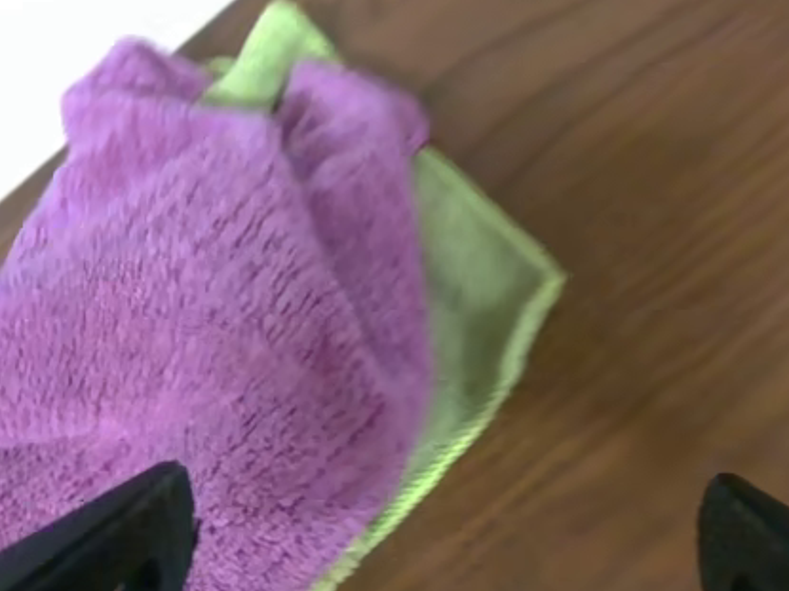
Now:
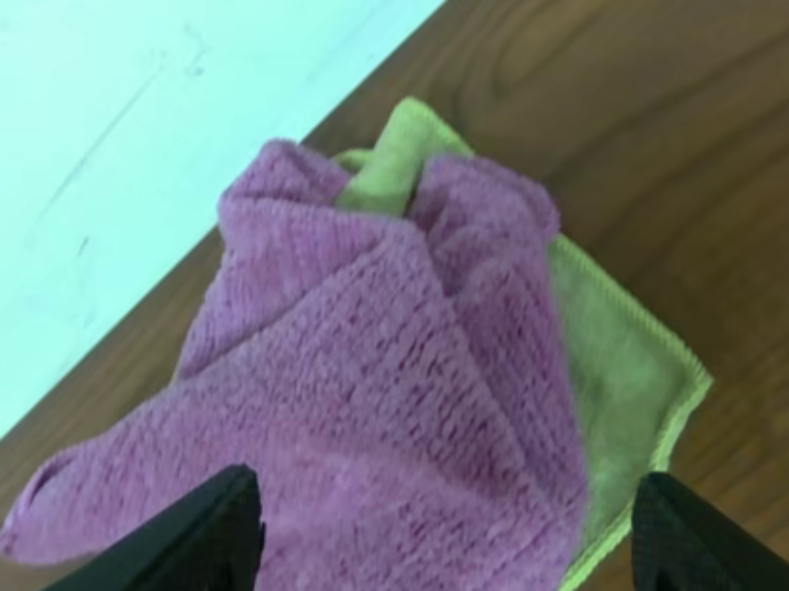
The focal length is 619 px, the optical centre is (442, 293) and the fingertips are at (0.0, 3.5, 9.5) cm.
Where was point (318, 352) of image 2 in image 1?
[149, 231]
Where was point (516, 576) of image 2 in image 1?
[351, 463]
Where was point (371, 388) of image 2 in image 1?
[203, 264]
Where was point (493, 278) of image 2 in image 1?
[344, 167]
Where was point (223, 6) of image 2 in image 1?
out of view
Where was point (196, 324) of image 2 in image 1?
[27, 225]
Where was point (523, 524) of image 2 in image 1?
[357, 401]
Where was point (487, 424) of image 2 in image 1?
[323, 299]
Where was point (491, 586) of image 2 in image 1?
[325, 474]
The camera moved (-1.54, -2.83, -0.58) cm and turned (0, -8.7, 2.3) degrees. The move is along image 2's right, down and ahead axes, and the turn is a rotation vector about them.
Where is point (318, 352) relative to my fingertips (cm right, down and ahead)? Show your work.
In image 1: (149, 231)
Lens distortion: small
With the camera's turn undone = (149, 231) rotated by (0, 8.7, -2.3) degrees = (255, 244)
Shift in y = 244 - 352 = -108 px
Pixels from centre = 244 - 293 = -49 px
Depth = (focal length · move down - pixels from centre · move ahead) / shift = (619 · (-2.83) - (-49) · (-0.58)) / (-108) = (-1751.77 - 28.42) / (-108) = -1780.19 / (-108) = 16.5 cm
Right of the camera = (x - centre x) · depth / focal length = (318 - 442) · 16.5 / 619 = -3.3 cm
Down from the camera = (y - centre y) · depth / focal length = (352 - 293) · 16.5 / 619 = 1.6 cm
Offset = (right, down, depth) - fingertips = (-3.3, 1.6, 16.5) - (0.0, 3.5, 9.5) = (-3.3, -1.9, 7.0) cm
If I closed now, would that point be between the fingertips? no
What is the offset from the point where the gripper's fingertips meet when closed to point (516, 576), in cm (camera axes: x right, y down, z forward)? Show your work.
In image 1: (351, 463)
Lens distortion: small
With the camera's turn undone = (351, 463) rotated by (0, 8.7, -2.3) degrees = (452, 463)
Shift in y = 463 - 576 = -113 px
Pixels from centre = 463 - 293 = 170 px
Depth = (focal length · move down - pixels from centre · move ahead) / shift = (619 · (-2.83) - 170 · (-0.58)) / (-113) = (-1751.77 - (-98.6)) / (-113) = -1653.17 / (-113) = 14.6 cm
Right of the camera = (x - centre x) · depth / focal length = (516 - 442) · 14.6 / 619 = 1.7 cm
Down from the camera = (y - centre y) · depth / focal length = (576 - 293) · 14.6 / 619 = 6.7 cm
Offset = (right, down, depth) - fingertips = (1.7, 6.7, 14.6) - (0.0, 3.5, 9.5) = (1.7, 3.2, 5.1) cm
If I closed now, would that point be between the fingertips? no
